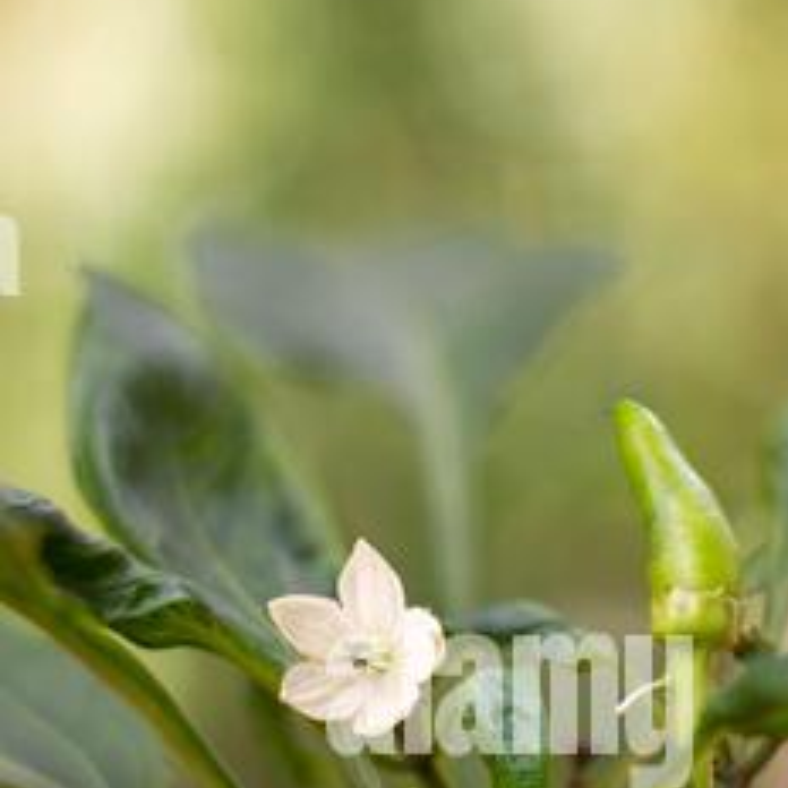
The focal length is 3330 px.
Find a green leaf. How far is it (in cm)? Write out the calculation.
Position in the image: (405, 334)
Opposite edges: (195, 246), (511, 378)
Span in the image = sqrt((511 - 195)^2 + (378 - 246)^2) = 342 px
True span: about 5.0 cm
Distance = focal length * true span / span in the image = 3330 * 5.0 / 342 = 48.7 cm
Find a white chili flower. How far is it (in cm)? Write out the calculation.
Position in the image: (358, 650)
Opposite edges: (354, 731), (368, 545)
Span in the image = sqrt((368 - 354)^2 + (731 - 545)^2) = 187 px
True span: about 1.8 cm
Distance = focal length * true span / span in the image = 3330 * 1.8 / 187 = 32.1 cm
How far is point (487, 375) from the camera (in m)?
0.465
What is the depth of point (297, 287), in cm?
49.1
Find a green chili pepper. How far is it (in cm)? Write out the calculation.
Position in the image: (681, 534)
Opposite edges: (630, 402), (721, 647)
Span in the image = sqrt((721 - 630)^2 + (647 - 402)^2) = 261 px
True span: about 2.4 cm
Distance = focal length * true span / span in the image = 3330 * 2.4 / 261 = 30.6 cm
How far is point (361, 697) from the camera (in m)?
0.321
